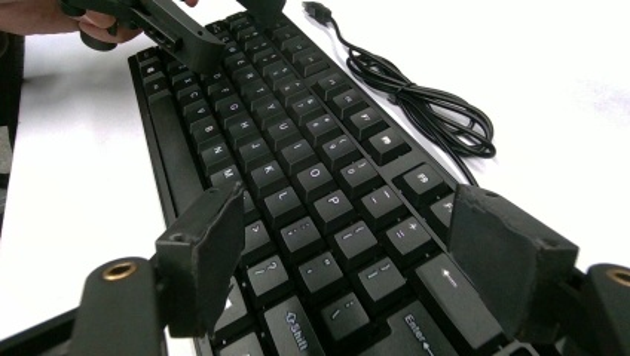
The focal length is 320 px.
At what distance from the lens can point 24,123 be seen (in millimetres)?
242

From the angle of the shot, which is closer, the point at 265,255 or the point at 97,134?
the point at 265,255

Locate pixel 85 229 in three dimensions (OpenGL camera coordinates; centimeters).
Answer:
(-12.5, -2.8, -17.5)

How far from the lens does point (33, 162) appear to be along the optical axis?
0.214 metres

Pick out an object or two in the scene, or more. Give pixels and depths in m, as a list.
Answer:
- keys (297,149): 0.167 m

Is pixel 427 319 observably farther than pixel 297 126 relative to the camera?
No

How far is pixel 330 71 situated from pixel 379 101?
37 millimetres

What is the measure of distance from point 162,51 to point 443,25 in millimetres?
224

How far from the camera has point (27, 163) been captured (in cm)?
21.4

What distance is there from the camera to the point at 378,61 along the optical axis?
0.220 meters

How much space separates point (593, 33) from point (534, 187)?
15.9cm

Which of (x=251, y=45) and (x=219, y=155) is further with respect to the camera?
(x=251, y=45)

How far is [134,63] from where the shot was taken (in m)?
0.251

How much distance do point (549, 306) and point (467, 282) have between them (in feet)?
0.177

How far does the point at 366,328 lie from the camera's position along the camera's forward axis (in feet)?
0.372

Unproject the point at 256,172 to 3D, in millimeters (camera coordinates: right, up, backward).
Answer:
(-29, 3, -161)

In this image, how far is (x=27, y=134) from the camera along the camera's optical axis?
0.234 meters

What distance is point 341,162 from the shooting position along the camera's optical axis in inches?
6.31
